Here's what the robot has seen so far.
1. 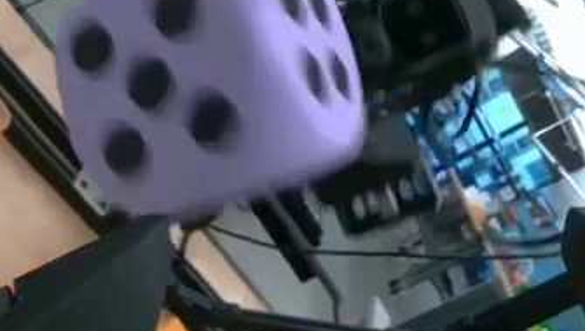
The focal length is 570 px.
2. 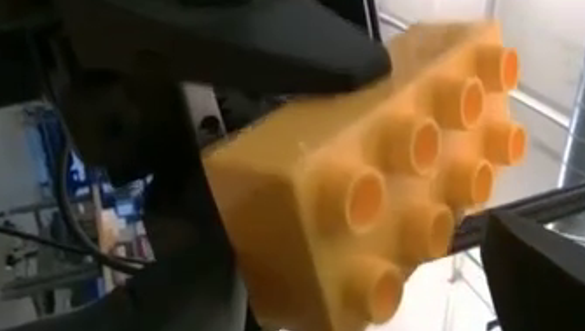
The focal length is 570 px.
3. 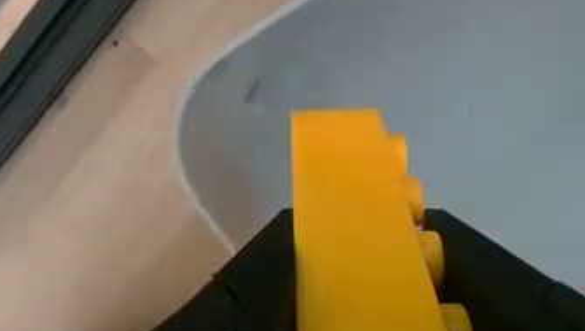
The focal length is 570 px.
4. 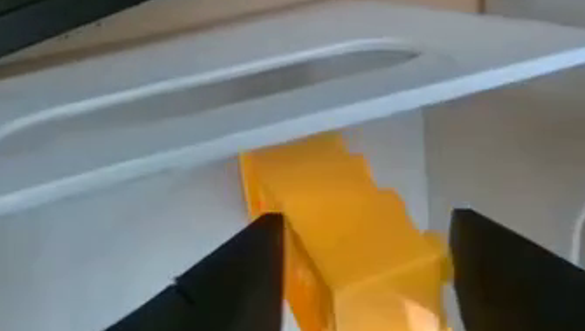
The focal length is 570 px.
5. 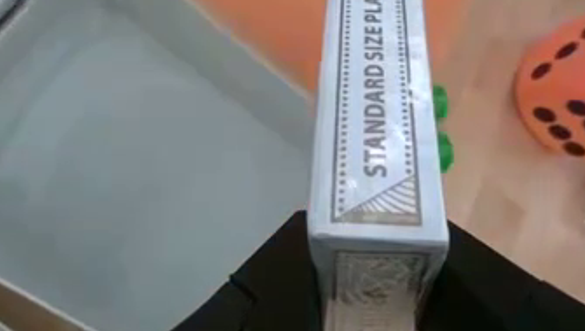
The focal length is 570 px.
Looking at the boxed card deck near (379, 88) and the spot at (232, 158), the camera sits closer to the boxed card deck near (379, 88).
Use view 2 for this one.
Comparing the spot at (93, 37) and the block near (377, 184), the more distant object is the spot at (93, 37).
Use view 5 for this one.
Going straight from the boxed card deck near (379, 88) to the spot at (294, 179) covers twenty-four centimetres.
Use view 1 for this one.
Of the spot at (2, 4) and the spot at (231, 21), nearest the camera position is the spot at (231, 21).
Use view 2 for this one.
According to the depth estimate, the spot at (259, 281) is nine centimetres from the camera.
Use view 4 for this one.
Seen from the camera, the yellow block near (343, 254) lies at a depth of ten centimetres.
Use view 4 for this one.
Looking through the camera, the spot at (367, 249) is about ten centimetres away.
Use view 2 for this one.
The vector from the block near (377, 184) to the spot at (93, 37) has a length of eight centimetres.
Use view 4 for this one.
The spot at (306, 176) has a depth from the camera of eleven centimetres.
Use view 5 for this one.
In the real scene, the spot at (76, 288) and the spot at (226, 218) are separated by eight centimetres, point to point.
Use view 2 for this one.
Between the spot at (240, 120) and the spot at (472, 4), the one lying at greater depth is the spot at (472, 4).
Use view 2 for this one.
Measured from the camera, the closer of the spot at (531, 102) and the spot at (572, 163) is the spot at (572, 163).
